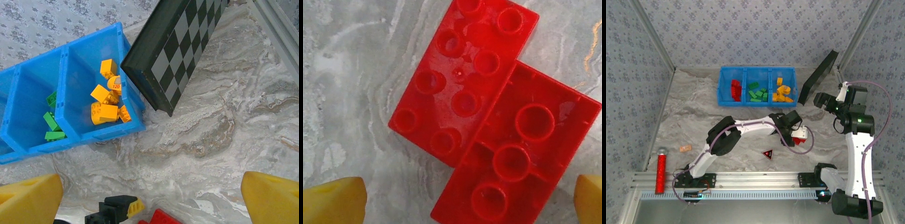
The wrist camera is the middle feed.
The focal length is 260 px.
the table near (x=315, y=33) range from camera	13 cm
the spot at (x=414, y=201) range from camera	12 cm
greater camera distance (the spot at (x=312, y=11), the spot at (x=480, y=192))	the spot at (x=312, y=11)
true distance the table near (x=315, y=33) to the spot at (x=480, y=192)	11 cm
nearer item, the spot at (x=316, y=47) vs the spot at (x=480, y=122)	the spot at (x=480, y=122)
